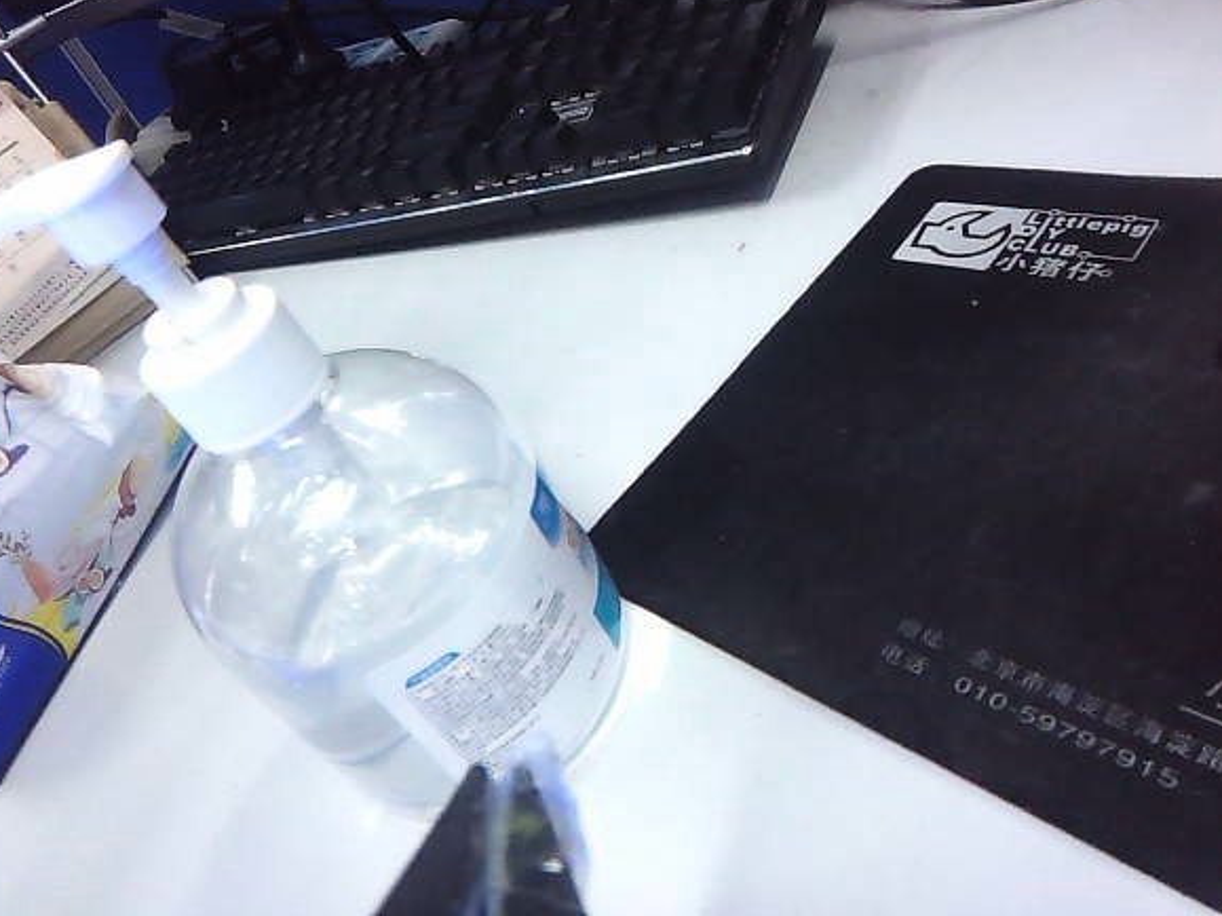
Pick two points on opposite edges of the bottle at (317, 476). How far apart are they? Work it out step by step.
Actual size ~ 14.7 cm
Edges: (90, 154), (508, 748)
Apparent size = sqrt((508 - 90)**2 + (748 - 154)**2) = 726 px
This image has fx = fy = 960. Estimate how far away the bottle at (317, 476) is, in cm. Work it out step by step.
Depth = focal length * actual size / apparent size = 960 * 14.7 / 726 = 19.4 cm
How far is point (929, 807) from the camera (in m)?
0.20
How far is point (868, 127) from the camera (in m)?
0.40
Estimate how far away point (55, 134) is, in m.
0.52
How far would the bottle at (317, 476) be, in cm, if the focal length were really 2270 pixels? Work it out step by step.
Depth = focal length * actual size / apparent size = 2270 * 14.7 / 726 = 46.0 cm
